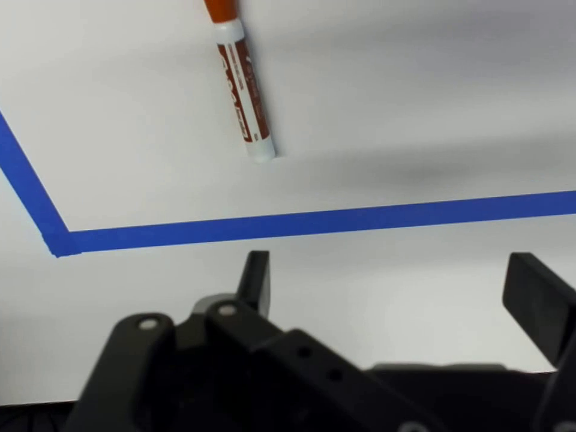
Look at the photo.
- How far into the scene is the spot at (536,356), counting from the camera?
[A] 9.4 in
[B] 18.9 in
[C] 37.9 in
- B
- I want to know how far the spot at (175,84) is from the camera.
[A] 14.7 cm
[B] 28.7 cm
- B
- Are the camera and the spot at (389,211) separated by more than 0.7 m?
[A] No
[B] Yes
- A
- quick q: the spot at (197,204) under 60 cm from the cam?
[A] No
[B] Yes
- B
